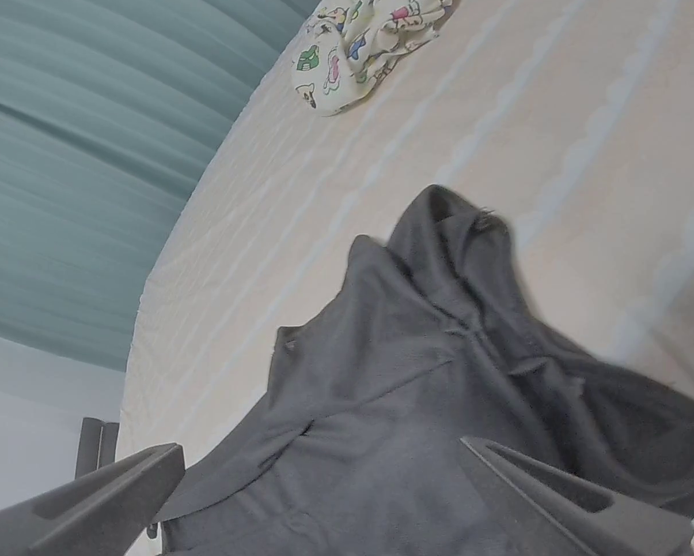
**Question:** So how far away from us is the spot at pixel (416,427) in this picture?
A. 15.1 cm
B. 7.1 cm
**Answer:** A.

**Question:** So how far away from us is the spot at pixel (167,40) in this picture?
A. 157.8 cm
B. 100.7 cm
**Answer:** B.

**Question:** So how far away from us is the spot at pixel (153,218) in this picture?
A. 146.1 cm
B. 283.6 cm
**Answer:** A.

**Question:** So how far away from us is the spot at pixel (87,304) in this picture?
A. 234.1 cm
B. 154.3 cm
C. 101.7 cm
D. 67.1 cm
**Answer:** B.

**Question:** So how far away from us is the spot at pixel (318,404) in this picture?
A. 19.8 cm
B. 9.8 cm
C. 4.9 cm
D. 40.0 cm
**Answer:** A.

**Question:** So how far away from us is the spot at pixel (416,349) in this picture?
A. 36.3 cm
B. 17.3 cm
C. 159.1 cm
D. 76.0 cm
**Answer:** B.

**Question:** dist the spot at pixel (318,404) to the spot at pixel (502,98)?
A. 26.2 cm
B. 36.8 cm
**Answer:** A.

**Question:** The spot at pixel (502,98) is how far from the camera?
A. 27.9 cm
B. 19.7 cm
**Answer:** B.

